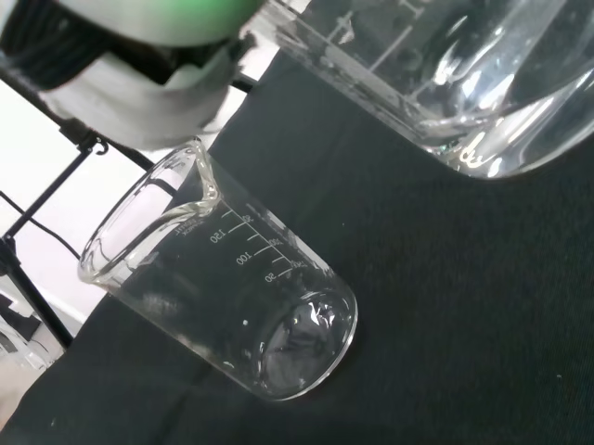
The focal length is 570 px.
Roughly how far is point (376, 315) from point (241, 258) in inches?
2.50

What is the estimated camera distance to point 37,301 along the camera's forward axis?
0.739 metres

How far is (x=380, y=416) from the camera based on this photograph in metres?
0.197

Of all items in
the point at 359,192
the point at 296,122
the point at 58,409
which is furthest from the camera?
the point at 296,122

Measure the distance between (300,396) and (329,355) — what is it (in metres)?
0.020

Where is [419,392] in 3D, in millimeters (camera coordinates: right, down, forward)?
(41, 57, 193)

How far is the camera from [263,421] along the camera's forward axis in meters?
0.238

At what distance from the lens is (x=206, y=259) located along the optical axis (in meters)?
0.203

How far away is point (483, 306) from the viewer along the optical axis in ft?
0.656

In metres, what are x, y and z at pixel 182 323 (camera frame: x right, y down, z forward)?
(-0.044, 0.037, 0.212)

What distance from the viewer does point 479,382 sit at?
18.0 centimetres

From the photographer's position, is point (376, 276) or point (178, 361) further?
point (178, 361)

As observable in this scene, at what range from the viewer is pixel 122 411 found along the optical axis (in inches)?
12.99

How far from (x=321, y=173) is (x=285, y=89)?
22.1 cm

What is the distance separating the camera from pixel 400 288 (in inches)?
9.29

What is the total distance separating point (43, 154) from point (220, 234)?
1.681 m

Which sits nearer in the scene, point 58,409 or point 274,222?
point 274,222

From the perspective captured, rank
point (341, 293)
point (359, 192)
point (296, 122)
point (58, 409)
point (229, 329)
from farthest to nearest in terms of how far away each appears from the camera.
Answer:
point (296, 122), point (58, 409), point (359, 192), point (341, 293), point (229, 329)

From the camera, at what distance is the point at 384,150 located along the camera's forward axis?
331 millimetres

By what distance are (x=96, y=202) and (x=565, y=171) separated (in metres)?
1.659

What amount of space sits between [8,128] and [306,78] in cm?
138.9

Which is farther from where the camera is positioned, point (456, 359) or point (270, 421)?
point (270, 421)

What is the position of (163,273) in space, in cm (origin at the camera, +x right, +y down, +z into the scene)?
(-4.8, 1.8, 19.9)
